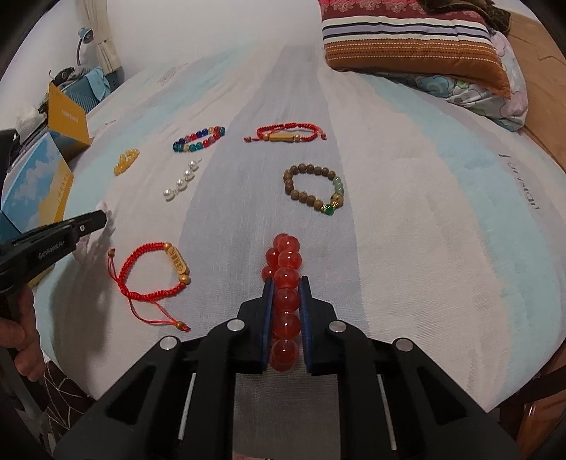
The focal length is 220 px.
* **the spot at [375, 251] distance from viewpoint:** 157 mm.
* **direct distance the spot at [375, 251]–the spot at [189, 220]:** 159 mm.
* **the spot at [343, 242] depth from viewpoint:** 163 mm.
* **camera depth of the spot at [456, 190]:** 193 mm.
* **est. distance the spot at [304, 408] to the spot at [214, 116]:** 398 mm.
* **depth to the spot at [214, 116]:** 320 mm.
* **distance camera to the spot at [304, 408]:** 96 mm.
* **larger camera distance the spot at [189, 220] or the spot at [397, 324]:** The spot at [189, 220].
